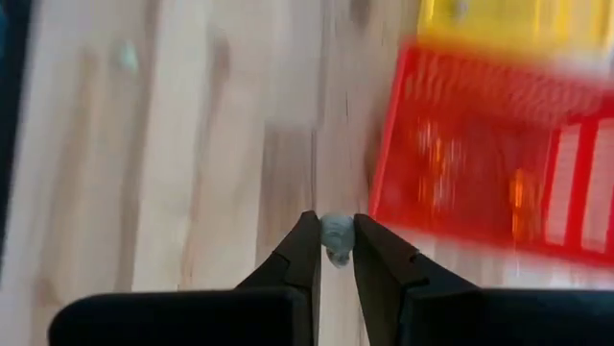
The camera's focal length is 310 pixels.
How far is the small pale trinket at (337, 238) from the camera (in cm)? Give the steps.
True size ≈ 1.8 cm
Opposite edges: (337, 213), (339, 267)
Size in pixels = √((339 − 337)² + (267 − 213)²) = 54 px
Depth = focal length × true size / size in pixels = 310 × 1.8 / 54 = 10.3 cm
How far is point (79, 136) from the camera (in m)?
0.231
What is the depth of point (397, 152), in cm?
22.9
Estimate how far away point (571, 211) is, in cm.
20.5
